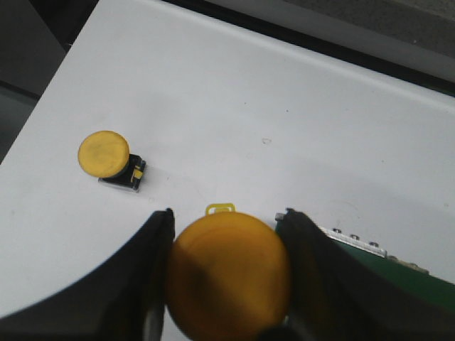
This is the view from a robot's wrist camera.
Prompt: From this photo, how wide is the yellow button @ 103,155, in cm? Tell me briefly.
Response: About 3.7 centimetres across.

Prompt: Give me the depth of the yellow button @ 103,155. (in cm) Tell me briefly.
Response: Maybe 26.4 centimetres.

